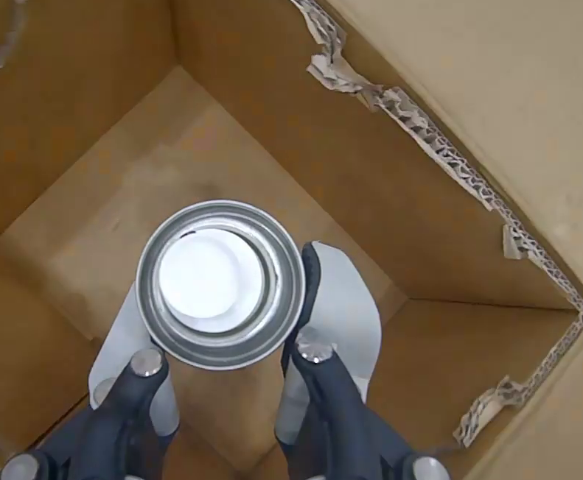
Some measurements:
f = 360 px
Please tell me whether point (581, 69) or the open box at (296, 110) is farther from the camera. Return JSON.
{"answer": "open box at (296, 110)"}
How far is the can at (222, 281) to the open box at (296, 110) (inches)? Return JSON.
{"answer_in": 7}
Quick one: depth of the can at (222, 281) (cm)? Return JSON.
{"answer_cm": 8}
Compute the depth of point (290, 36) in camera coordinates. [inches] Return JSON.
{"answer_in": 7}
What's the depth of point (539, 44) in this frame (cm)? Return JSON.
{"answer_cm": 17}
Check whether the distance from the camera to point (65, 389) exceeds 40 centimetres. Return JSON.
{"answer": false}
